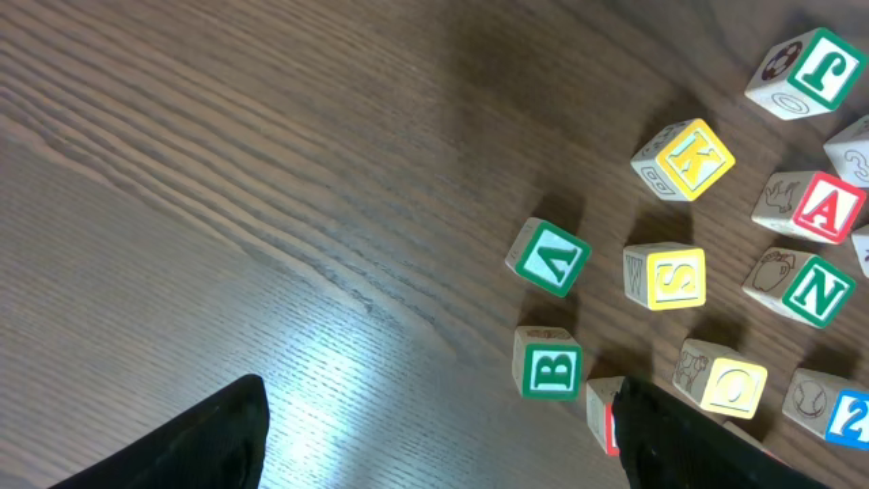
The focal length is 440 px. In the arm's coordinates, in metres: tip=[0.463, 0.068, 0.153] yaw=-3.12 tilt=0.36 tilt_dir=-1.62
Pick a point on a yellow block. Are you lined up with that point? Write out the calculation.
Yellow block: pixel (737, 378)
Going straight down, the gripper lands at: (428, 277)
Error right in the picture ≈ 0.164 m
Error up in the picture ≈ -0.048 m
Picture right, in the arm's axes = (cos(yaw), sin(yaw)) = (cos(-3.12), sin(-3.12)) = (-1.000, -0.022)
Picture up, in the arm's axes = (-sin(yaw), cos(yaw)) = (0.022, -1.000)
Move = error right * picture right + error up * picture up = 0.164 * (-1.000, -0.022) + (-0.048) * (0.022, -1.000) = (-0.165, 0.044) m
Target = tip + move = (0.463, 0.068) + (-0.165, 0.044) = (0.298, 0.112) m
Distance to move = sqrt((-0.165)^2 + 0.044^2) = 0.171 m
Lined up (within 0.02 m)? 0.171 >= 0.02, so no
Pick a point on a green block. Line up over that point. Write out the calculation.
Green block: pixel (819, 292)
Going straight down, the gripper lands at: (428, 277)
Error right in the picture ≈ 0.202 m
Error up in the picture ≈ 0.000 m
Picture right, in the arm's axes = (cos(yaw), sin(yaw)) = (cos(-3.12), sin(-3.12)) = (-1.000, -0.022)
Picture up, in the arm's axes = (-sin(yaw), cos(yaw)) = (0.022, -1.000)
Move = error right * picture right + error up * picture up = 0.202 * (-1.000, -0.022) + 0.000 * (0.022, -1.000) = (-0.202, -0.004) m
Target = tip + move = (0.463, 0.068) + (-0.202, -0.004) = (0.261, 0.064) m
Distance to move = sqrt((-0.202)^2 + (-0.004)^2) = 0.202 m
Lined up already (within 0.02 m)? 0.202 >= 0.02, so no
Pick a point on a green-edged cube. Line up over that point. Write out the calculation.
Green-edged cube: pixel (547, 257)
Going straight down, the gripper lands at: (428, 277)
Error right in the picture ≈ 0.060 m
Error up in the picture ≈ 0.017 m
Picture right, in the arm's axes = (cos(yaw), sin(yaw)) = (cos(-3.12), sin(-3.12)) = (-1.000, -0.022)
Picture up, in the arm's axes = (-sin(yaw), cos(yaw)) = (0.022, -1.000)
Move = error right * picture right + error up * picture up = 0.060 * (-1.000, -0.022) + 0.017 * (0.022, -1.000) = (-0.060, -0.018) m
Target = tip + move = (0.463, 0.068) + (-0.060, -0.018) = (0.403, 0.050) m
Distance to move = sqrt((-0.060)^2 + (-0.018)^2) = 0.063 m
Lined up already (within 0.02 m)? 0.063 >= 0.02, so no
